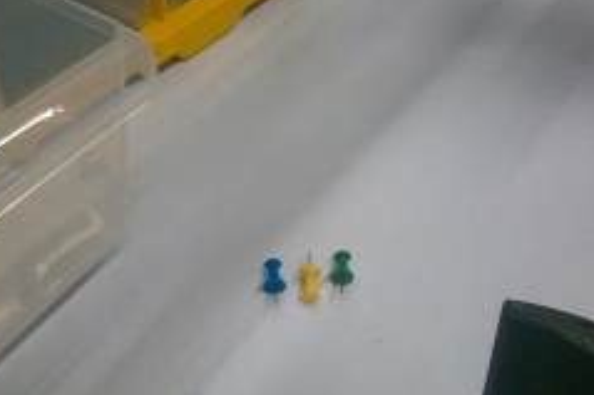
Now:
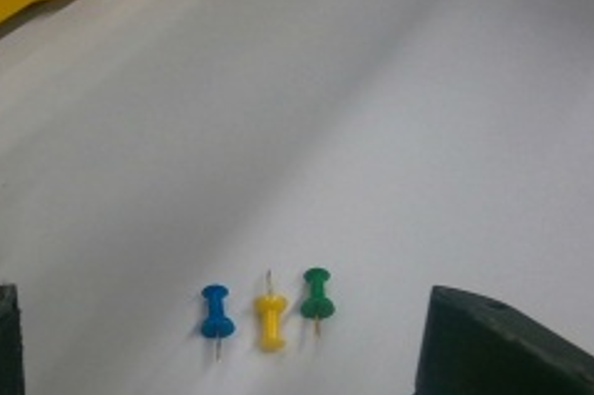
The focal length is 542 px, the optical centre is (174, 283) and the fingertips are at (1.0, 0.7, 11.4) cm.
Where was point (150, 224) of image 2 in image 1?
[229, 218]
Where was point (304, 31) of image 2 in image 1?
[343, 85]
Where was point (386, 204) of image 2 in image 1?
[396, 210]
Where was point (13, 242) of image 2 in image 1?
[140, 224]
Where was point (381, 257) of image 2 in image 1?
[390, 245]
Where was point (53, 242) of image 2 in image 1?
[166, 226]
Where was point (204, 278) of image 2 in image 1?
[266, 254]
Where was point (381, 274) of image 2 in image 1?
[390, 257]
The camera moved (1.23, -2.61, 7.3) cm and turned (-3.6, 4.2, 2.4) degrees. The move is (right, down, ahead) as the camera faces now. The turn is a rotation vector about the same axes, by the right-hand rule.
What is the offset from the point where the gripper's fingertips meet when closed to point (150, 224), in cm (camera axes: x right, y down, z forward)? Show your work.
In image 1: (229, 218)
Lens distortion: small
Without the rotation = (229, 218) rotated by (3.6, -4.2, -2.4) degrees = (186, 182)
Shift in y = 182 - 224 = -42 px
Pixels from centre = 182 - 283 = -101 px
Depth = (focal length · move down - pixels from centre · move ahead) / shift = (542 · (-2.61) - (-101) · 7.3) / (-42) = (-1414.62 - (-737.3)) / (-42) = -677.32 / (-42) = 16.1 cm
Right of the camera = (x - centre x) · depth / focal length = (150 - 174) · 16.1 / 542 = -0.7 cm
Down from the camera = (y - centre y) · depth / focal length = (224 - 283) · 16.1 / 542 = -1.8 cm
From the fingertips = (right, down, depth) - fingertips = (-0.7, -1.8, 16.1) - (1.0, 0.7, 11.4) = (-1.7, -2.5, 4.7) cm
Between the fingers? no
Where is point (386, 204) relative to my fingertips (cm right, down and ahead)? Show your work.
In image 1: (396, 210)
Lens distortion: small
Without the rotation = (396, 210) rotated by (3.6, -4.2, -2.4) degrees = (349, 169)
Shift in x = 349 - 386 = -37 px
Pixels from centre = 349 - 174 = 175 px
Depth = (focal length · move right - pixels from centre · move ahead) / shift = (542 · 1.23 - 175 · 7.3) / (-37) = (666.66 - 1277.5) / (-37) = -610.84 / (-37) = 16.5 cm
Right of the camera = (x - centre x) · depth / focal length = (386 - 174) · 16.5 / 542 = 6.5 cm
Down from the camera = (y - centre y) · depth / focal length = (204 - 283) · 16.5 / 542 = -2.4 cm
From the fingertips = (right, down, depth) - fingertips = (6.5, -2.4, 16.5) - (1.0, 0.7, 11.4) = (5.5, -3.1, 5.1) cm
Between the fingers? no
